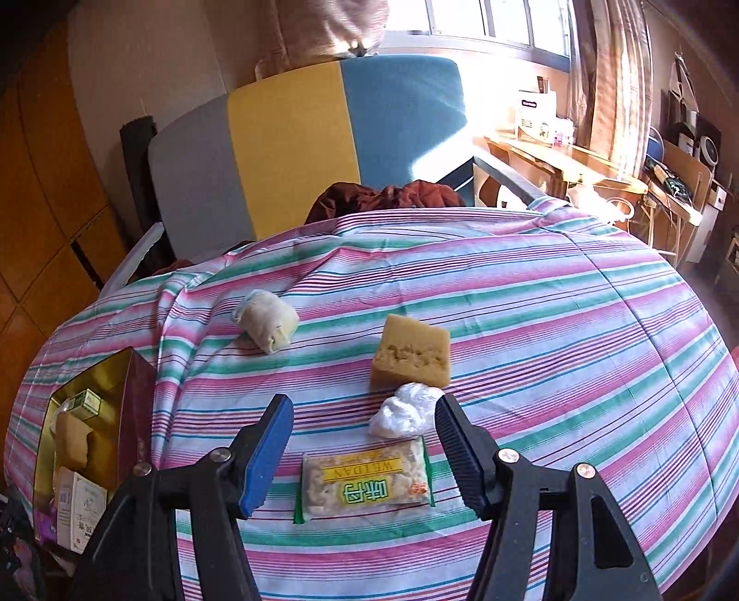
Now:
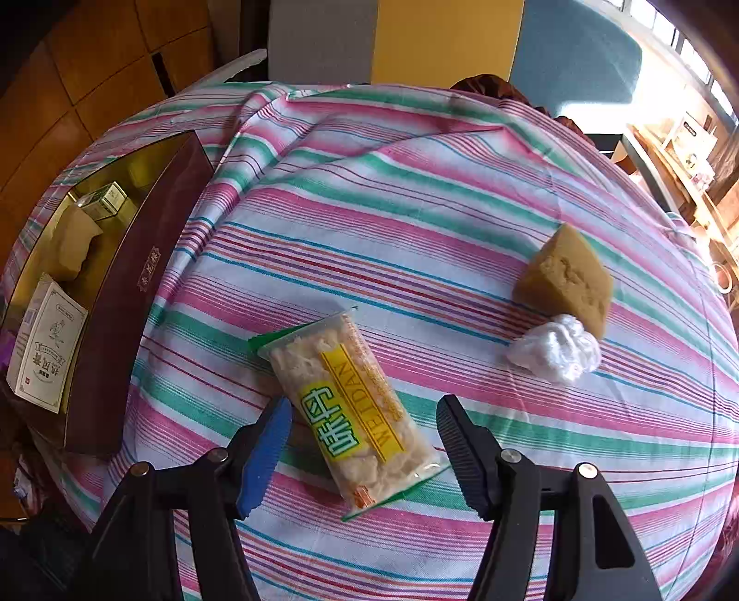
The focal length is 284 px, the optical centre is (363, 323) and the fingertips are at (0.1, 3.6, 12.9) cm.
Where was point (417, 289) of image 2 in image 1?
[301, 415]
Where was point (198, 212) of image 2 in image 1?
[158, 407]
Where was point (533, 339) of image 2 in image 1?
[376, 416]
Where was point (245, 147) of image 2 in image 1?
[170, 348]
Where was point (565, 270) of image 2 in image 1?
[394, 353]
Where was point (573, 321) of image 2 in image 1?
[412, 386]
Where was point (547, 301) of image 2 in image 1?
[391, 380]
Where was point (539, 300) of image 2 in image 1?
[386, 383]
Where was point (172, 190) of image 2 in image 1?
[134, 392]
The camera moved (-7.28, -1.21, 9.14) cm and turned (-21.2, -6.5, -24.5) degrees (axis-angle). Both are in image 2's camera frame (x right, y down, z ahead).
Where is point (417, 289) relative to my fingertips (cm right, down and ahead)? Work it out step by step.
Match in image 1: (301, 415)
Lens distortion: too large to triangulate
Estimated depth ≈ 17.6 cm
Right of the camera = (x - centre x) * depth / focal length = (417 - 363) * 17.6 / 284 = 3.3 cm
Down from the camera = (y - centre y) * depth / focal length = (289 - 323) * 17.6 / 284 = -2.1 cm
Offset = (right, down, depth) - fingertips = (3.3, -2.1, 17.6) - (0.1, 3.6, 12.9) = (3.2, -5.7, 4.7) cm
Between the fingers? no
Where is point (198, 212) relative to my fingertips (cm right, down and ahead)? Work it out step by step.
Match in image 1: (158, 407)
Lens distortion: too large to triangulate
Estimated depth ≈ 19.9 cm
Right of the camera ≈ -14.0 cm
Down from the camera ≈ -9.4 cm
Offset = (right, down, depth) - fingertips = (-14.0, -9.4, 19.9) - (0.1, 3.6, 12.9) = (-14.1, -13.0, 7.0) cm
Between the fingers? no
